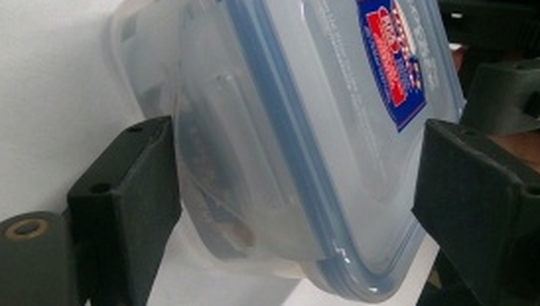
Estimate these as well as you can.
Question: Give me the depth of the spot at pixel 280,295.
(A) 34 millimeters (B) 71 millimeters (C) 146 millimeters (D) 300 millimeters
Answer: C

Question: For this image, is the spot at pixel 507,60 less than 400 millimeters away from the camera?
(A) No (B) Yes
Answer: B

Question: Do you think the spot at pixel 377,170 or the spot at pixel 219,50 is closer to the camera?
(A) the spot at pixel 377,170 (B) the spot at pixel 219,50
Answer: B

